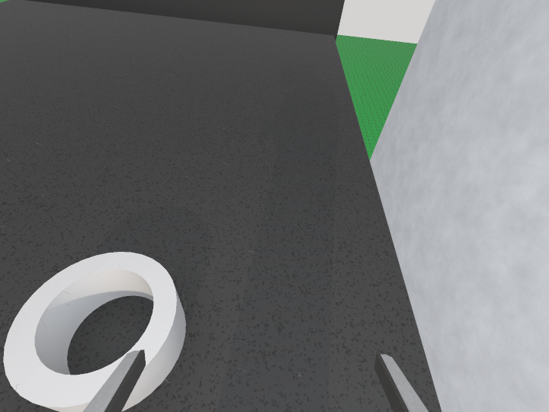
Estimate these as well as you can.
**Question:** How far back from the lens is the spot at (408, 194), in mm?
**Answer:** 893

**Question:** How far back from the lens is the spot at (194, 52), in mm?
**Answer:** 708

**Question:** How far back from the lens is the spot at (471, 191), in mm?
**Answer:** 612

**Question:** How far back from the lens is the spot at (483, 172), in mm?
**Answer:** 584

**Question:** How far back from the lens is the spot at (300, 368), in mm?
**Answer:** 232

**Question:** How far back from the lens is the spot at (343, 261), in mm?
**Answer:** 308

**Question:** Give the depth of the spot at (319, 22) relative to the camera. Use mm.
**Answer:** 894

